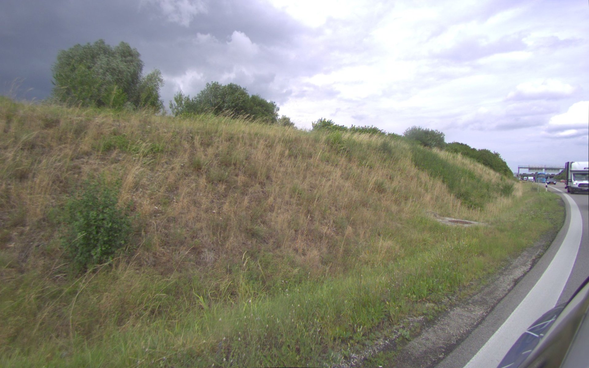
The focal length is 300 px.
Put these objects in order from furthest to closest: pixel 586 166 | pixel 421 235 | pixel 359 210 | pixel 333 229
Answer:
pixel 586 166
pixel 359 210
pixel 421 235
pixel 333 229

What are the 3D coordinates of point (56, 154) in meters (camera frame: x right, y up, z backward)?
(-4.71, 0.50, -6.13)

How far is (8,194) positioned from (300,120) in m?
11.5

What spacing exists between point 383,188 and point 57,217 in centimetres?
1059

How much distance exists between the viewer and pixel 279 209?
7.73 metres

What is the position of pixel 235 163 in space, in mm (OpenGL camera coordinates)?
(-1577, 453, -8668)

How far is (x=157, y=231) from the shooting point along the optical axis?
18.3ft

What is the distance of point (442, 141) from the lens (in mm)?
61062

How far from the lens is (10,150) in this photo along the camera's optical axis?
5.62 metres

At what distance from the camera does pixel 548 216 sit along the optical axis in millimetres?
12411

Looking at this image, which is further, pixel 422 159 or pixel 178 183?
pixel 422 159

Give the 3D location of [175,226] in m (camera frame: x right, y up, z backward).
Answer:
(-2.21, -0.84, -5.83)

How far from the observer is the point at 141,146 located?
7.31 meters

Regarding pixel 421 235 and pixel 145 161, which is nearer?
pixel 145 161

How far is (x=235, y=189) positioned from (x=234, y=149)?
66.0 inches

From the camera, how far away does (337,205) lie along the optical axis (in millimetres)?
9421

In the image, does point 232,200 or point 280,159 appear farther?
point 280,159

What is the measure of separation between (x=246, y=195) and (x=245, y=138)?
11.3 ft

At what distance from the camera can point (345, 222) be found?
851cm

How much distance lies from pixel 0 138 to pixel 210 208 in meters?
4.13

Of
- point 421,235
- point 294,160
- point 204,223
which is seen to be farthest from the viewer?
point 294,160

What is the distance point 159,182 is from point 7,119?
323cm

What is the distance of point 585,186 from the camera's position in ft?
94.1
